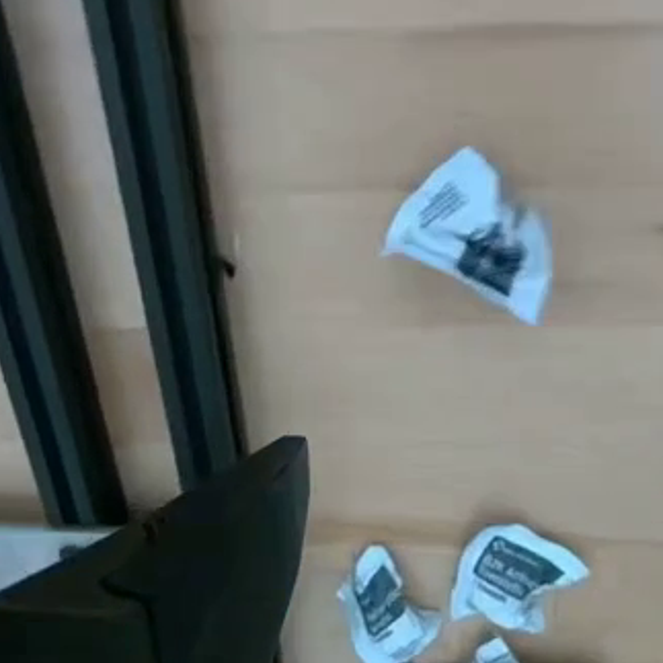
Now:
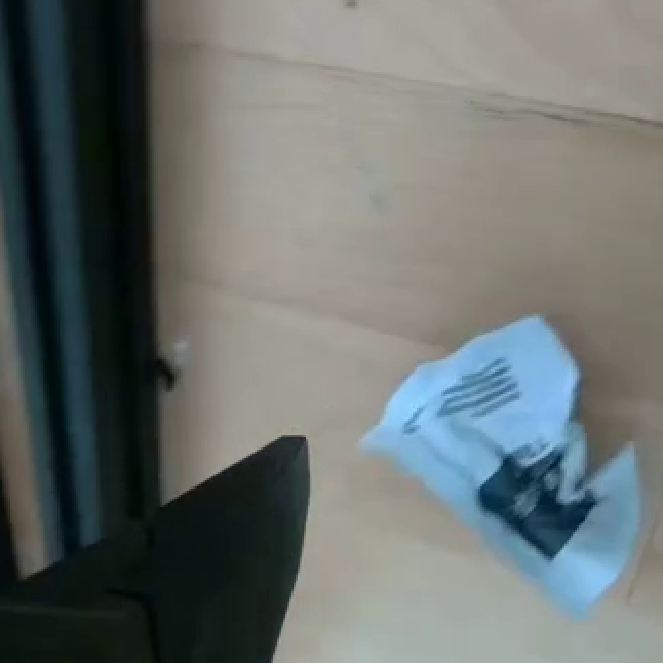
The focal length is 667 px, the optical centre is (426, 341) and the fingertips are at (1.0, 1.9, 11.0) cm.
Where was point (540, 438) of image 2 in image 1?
[484, 221]
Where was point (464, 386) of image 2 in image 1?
[432, 204]
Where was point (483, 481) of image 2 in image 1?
[458, 258]
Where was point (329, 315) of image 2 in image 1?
[337, 189]
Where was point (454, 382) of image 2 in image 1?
[426, 204]
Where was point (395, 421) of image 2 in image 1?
[396, 239]
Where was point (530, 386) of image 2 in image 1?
[472, 192]
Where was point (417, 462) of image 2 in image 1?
[416, 260]
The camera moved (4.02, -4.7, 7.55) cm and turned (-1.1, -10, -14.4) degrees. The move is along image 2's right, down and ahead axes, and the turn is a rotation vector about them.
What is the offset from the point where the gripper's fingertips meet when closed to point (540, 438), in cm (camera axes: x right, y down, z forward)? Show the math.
In image 1: (484, 221)
Lens distortion: small
Corrected for the turn = (484, 221) rotated by (1.1, 10, 14.4) degrees = (635, 237)
Shift in y = 237 - 438 = -201 px
Pixels from centre = 237 - 341 = -104 px
Depth = (focal length × move down - pixels from centre × move ahead) / shift = (667 × (-4.7) - (-104) × 7.55) / (-201) = (-3134.9 - (-785.2)) / (-201) = -2349.7 / (-201) = 11.7 cm
Right of the camera = (x - centre x) × depth / focal length = (540 - 426) × 11.7 / 667 = 2.0 cm
Down from the camera = (y - centre y) × depth / focal length = (438 - 341) × 11.7 / 667 = 1.7 cm
Offset = (right, down, depth) - fingertips = (2.0, 1.7, 11.7) - (1.0, 1.9, 11.0) = (1.0, -0.2, 0.7) cm
Between the fingers? maybe
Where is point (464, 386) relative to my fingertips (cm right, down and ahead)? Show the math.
In image 1: (432, 204)
Lens distortion: small
Corrected for the turn = (432, 204) rotated by (1.1, 10, 14.4) degrees = (586, 208)
Shift in y = 208 - 386 = -178 px
Pixels from centre = 208 - 341 = -133 px
Depth = (focal length × move down - pixels from centre × move ahead) / shift = (667 × (-4.7) - (-133) × 7.55) / (-178) = (-3134.9 - (-1004.15)) / (-178) = -2130.75 / (-178) = 12.0 cm
Right of the camera = (x - centre x) × depth / focal length = (464 - 426) × 12.0 / 667 = 0.7 cm
Down from the camera = (y - centre y) × depth / focal length = (386 - 341) × 12.0 / 667 = 0.8 cm
Offset = (right, down, depth) - fingertips = (0.7, 0.8, 12.0) - (1.0, 1.9, 11.0) = (-0.3, -1.1, 1.0) cm
Between the fingers? maybe
